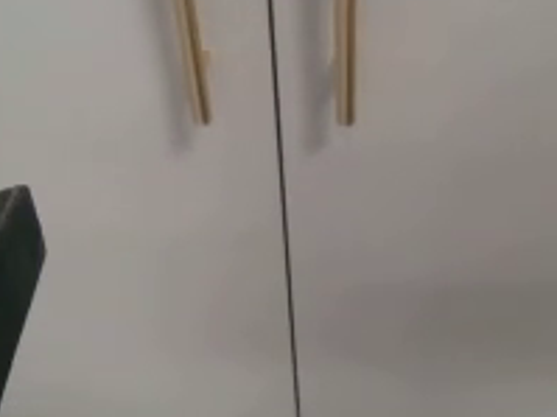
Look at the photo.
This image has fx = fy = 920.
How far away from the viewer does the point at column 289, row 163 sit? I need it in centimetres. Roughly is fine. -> ~57 cm
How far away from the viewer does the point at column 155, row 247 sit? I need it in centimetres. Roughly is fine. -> ~63 cm
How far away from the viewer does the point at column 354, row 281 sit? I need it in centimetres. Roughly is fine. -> ~65 cm
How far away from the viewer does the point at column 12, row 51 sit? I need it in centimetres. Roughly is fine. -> ~52 cm
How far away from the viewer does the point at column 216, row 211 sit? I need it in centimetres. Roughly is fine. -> ~60 cm
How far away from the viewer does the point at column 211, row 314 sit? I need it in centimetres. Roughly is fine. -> ~68 cm
